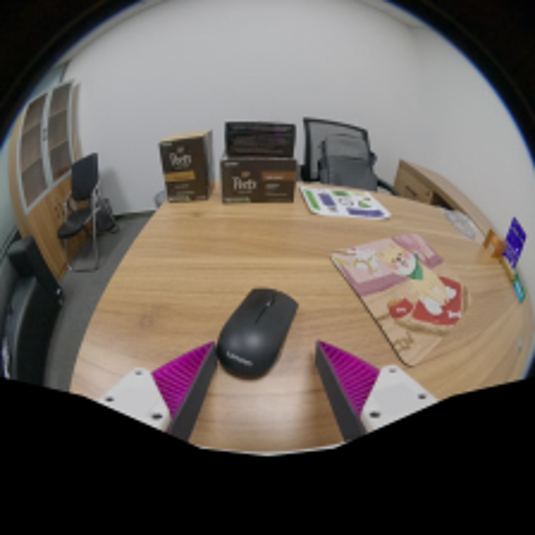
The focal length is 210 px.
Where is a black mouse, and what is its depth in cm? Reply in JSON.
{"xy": [251, 340], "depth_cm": 17.5}
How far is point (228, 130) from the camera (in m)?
0.321
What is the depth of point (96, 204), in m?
1.210
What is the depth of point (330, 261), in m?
0.303
